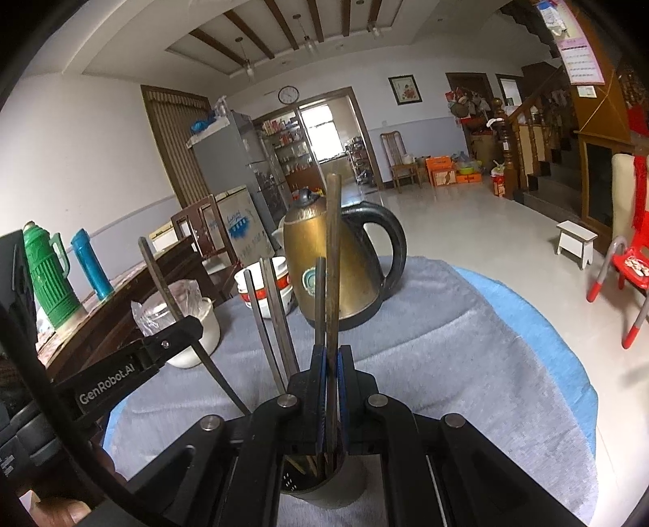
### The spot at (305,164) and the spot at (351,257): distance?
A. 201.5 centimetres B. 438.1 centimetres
B.

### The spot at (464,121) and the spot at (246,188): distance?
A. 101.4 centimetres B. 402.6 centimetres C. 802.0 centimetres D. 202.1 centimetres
B.

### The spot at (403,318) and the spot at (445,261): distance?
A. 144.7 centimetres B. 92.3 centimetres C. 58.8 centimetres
A.

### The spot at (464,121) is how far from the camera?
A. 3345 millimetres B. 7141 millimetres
A.

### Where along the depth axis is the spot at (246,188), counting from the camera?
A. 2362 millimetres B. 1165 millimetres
A.

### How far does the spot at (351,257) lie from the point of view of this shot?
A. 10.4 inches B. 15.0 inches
B.

